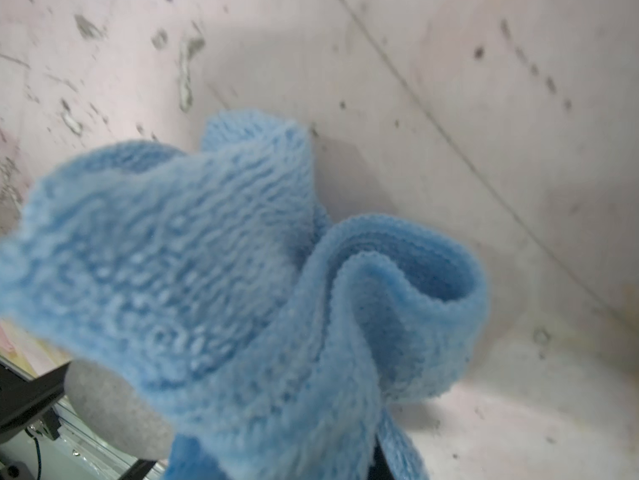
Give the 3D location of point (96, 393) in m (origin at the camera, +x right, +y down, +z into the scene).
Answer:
(-0.113, 0.072, 0.145)

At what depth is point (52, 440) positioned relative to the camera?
33.5 cm

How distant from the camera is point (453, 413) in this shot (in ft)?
0.34

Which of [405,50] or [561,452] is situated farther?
[561,452]

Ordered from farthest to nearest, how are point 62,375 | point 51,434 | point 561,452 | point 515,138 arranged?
1. point 51,434
2. point 62,375
3. point 561,452
4. point 515,138

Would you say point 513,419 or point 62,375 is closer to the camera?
point 513,419

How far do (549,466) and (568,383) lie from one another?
0.119 ft

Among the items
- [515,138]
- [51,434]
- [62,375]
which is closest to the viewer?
[515,138]

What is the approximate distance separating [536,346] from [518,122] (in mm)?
59

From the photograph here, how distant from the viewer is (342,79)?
72 mm

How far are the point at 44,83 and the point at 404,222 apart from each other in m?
0.15

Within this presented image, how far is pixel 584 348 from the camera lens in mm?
76

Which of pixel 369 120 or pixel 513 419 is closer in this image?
pixel 369 120

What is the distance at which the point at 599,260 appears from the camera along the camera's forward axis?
67 mm

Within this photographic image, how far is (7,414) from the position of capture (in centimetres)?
14.8

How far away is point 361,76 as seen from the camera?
70 millimetres

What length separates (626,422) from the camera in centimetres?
8.0

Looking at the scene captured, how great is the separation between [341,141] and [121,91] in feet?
0.27

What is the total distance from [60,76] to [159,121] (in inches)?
1.90

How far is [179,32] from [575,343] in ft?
0.46

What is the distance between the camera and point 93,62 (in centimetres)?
10.0

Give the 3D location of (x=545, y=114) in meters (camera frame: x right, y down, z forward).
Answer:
(0.048, -0.025, 0.060)

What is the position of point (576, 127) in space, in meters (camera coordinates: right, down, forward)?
(0.054, -0.022, 0.058)
